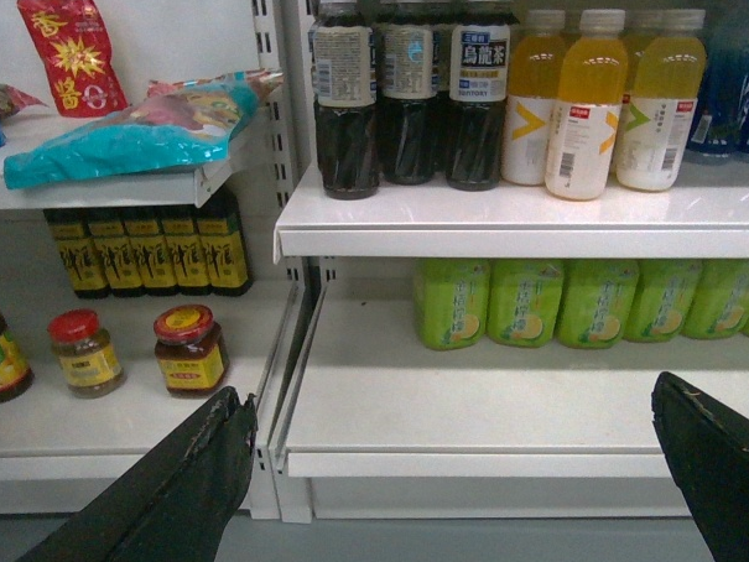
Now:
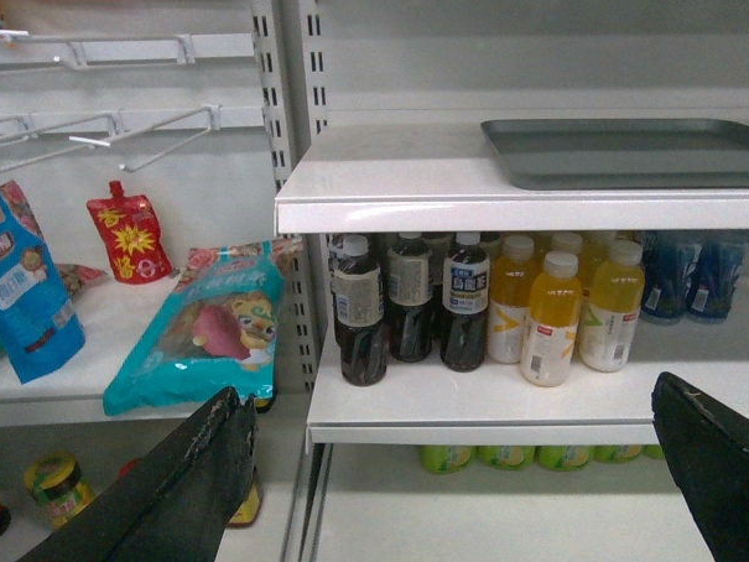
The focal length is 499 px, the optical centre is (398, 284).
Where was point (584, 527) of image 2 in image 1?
[617, 401]
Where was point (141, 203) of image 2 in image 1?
[87, 8]
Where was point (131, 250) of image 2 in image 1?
[76, 71]
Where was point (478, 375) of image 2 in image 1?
[491, 195]
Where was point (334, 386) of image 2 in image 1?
[313, 200]
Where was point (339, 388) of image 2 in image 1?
[319, 201]
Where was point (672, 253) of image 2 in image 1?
[729, 60]
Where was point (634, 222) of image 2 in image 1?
out of view
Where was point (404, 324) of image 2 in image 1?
[401, 128]
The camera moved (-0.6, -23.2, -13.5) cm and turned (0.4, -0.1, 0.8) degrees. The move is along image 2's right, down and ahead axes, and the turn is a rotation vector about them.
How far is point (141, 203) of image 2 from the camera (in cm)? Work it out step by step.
Match in image 1: (87, 8)
Lens distortion: small
With the camera's turn undone = (87, 8) rotated by (-0.4, 0.1, -0.8) degrees = (86, 17)
Disparity in y = 17 - 203 = -186 px
Pixels from centre = 17 - 284 = -267 px
Depth = (focal length · move down - pixels from centre · move ahead) / disparity = (499 · (-23.2) - (-267) · (-13.5)) / (-186) = (-11576.8 - 3604.5) / (-186) = -15181.3 / (-186) = 81.6 cm
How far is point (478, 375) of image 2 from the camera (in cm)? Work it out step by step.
Match in image 1: (491, 195)
Lens distortion: small
With the camera's turn undone = (491, 195) rotated by (-0.4, 0.1, -0.8) degrees = (491, 197)
Disparity in y = 197 - 375 = -178 px
Pixels from centre = 197 - 284 = -87 px
Depth = (focal length · move down - pixels from centre · move ahead) / disparity = (499 · (-23.2) - (-87) · (-13.5)) / (-178) = (-11576.8 - 1174.5) / (-178) = -12751.3 / (-178) = 71.6 cm
